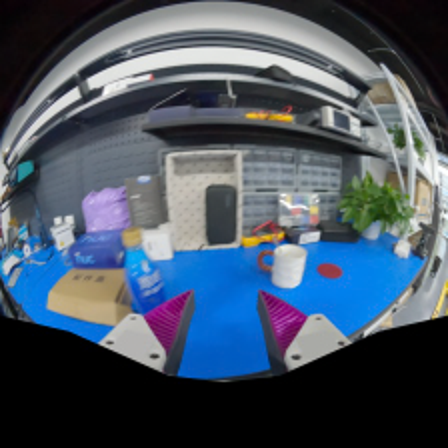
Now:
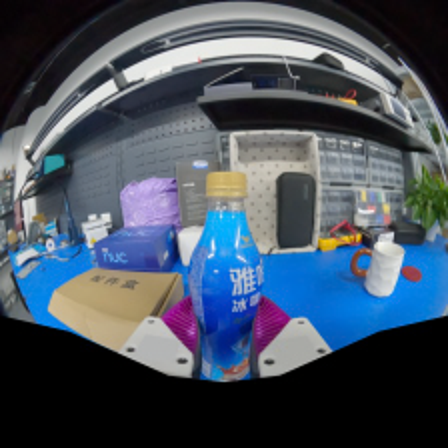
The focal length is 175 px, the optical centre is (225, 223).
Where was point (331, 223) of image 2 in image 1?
[256, 222]
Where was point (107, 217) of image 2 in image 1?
[70, 219]
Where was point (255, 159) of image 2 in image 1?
[188, 172]
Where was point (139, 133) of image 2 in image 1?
[96, 141]
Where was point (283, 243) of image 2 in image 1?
[211, 240]
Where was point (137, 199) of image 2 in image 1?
[96, 208]
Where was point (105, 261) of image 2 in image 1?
[77, 262]
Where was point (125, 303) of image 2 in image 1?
[99, 291]
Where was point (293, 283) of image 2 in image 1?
[213, 273]
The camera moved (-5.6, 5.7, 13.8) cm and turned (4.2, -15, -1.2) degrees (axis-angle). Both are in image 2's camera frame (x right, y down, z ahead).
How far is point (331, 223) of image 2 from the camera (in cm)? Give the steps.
Same point in image 1: (256, 222)
Lens distortion: too large to triangulate
Depth by eye: about 54.2 cm
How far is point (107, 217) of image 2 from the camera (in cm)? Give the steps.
Same point in image 1: (70, 219)
Lens distortion: too large to triangulate
Depth by eye: about 83.4 cm
